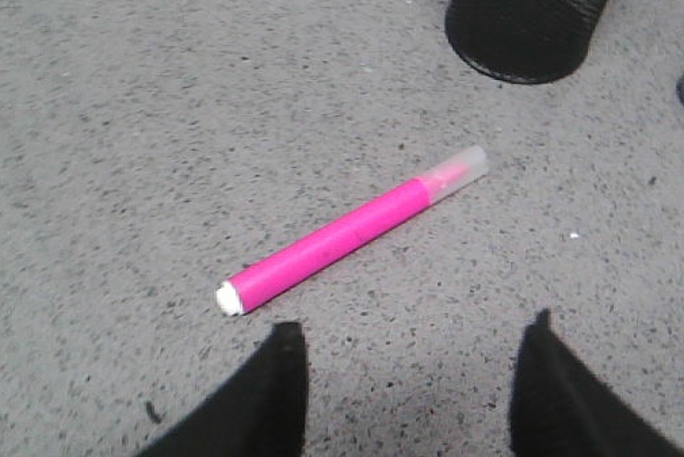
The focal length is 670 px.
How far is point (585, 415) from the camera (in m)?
0.084
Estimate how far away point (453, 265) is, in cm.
29.2
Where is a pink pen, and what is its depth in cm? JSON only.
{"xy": [263, 281], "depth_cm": 26.5}
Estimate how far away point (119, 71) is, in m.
0.332
